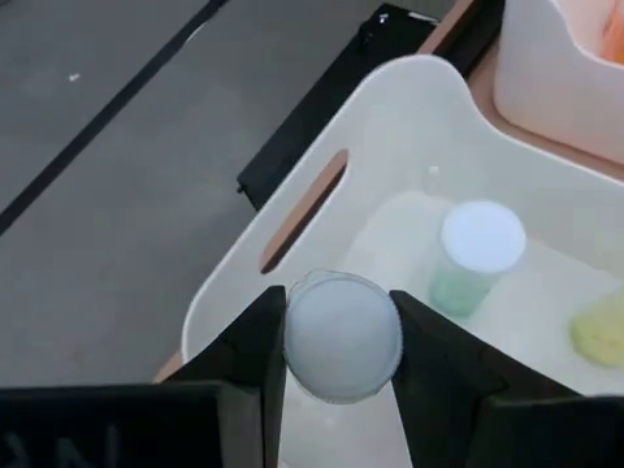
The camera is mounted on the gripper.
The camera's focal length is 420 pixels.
(1) Between pixel [120, 103] and the white cap at [339, 334], which is nearer the lens?
Solution: the white cap at [339, 334]
(2) What's the depth to pixel [468, 176]?
Solution: roughly 19.4 cm
(3) I need the actual distance from pixel [120, 103] to the white cap at [339, 334], not the on-screen one.
Solution: roughly 171.1 cm
